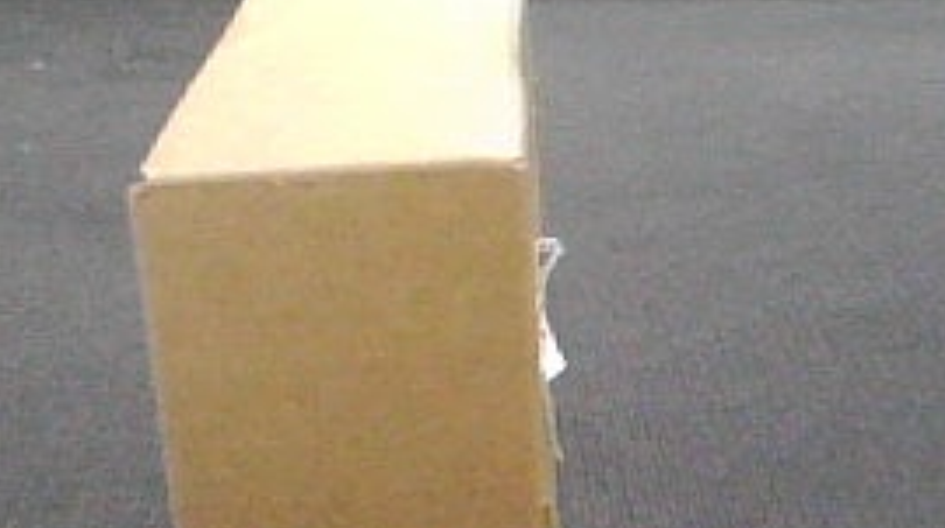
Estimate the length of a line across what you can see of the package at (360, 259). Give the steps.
Physical size ≈ 5.3 cm
Edge pixels: (141, 271), (536, 250)
Size in the image = √((536 - 141)² + (271 - 250)²) = 396 px
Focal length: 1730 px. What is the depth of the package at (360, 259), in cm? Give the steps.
Distance from the camera = focal length × physical size / size in the image = 1730 × 5.3 / 396 = 23.2 cm
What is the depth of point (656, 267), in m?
0.585
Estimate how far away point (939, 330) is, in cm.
53.8
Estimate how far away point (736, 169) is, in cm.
67.6
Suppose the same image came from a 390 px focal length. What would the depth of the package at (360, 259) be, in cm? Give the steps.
Distance from the camera = focal length × physical size / size in the image = 390 × 5.3 / 396 = 5.2 cm
